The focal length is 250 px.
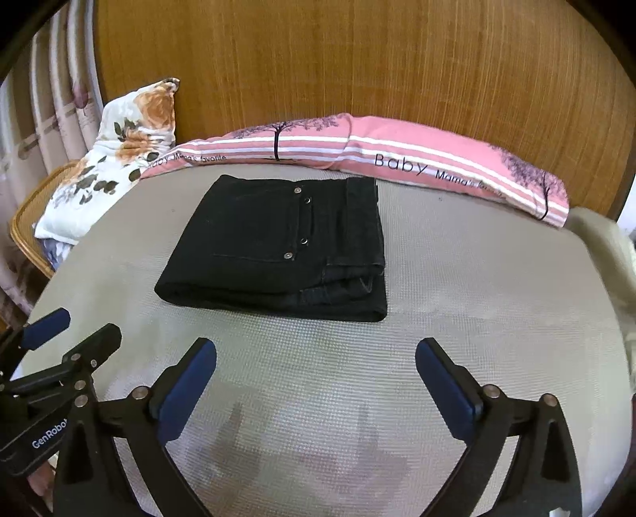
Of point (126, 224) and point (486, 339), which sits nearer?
point (486, 339)

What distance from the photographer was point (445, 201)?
0.388 metres

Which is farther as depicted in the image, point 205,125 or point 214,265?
point 205,125

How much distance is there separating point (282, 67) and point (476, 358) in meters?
0.683

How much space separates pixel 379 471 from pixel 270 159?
1.702 ft

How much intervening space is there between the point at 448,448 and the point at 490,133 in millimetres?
634

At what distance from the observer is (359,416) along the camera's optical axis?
7.21 inches

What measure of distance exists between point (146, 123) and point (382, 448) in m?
0.906

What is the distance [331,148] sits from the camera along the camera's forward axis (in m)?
0.405

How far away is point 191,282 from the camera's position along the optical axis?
9.35 inches

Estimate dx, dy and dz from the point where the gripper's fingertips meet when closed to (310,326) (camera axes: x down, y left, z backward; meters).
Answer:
(0.020, 0.007, -0.114)

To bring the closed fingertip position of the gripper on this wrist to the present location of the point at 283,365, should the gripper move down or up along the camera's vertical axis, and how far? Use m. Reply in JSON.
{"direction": "down", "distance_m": 0.053}

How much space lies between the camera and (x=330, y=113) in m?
0.519

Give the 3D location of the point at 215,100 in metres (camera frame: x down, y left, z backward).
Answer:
(-0.481, 0.287, -0.530)

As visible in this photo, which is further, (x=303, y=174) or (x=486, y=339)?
(x=303, y=174)

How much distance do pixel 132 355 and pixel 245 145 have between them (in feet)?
1.397

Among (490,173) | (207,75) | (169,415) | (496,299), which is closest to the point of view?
(169,415)

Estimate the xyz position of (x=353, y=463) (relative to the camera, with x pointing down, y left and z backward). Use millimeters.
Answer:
(160, -30, -155)

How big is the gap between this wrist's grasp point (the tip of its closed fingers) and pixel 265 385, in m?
0.112

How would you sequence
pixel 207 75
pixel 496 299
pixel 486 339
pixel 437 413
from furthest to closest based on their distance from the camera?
pixel 207 75, pixel 496 299, pixel 486 339, pixel 437 413

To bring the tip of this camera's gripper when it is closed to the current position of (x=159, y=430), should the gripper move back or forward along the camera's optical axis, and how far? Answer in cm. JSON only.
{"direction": "back", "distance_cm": 7.5}

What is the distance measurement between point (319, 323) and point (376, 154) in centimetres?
31.0

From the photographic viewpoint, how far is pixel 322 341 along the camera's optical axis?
0.761ft

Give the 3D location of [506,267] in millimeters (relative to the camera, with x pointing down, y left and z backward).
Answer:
(-4, -285, -287)

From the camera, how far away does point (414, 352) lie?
21.9 cm

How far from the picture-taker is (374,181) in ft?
0.944

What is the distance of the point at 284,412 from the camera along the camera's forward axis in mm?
187
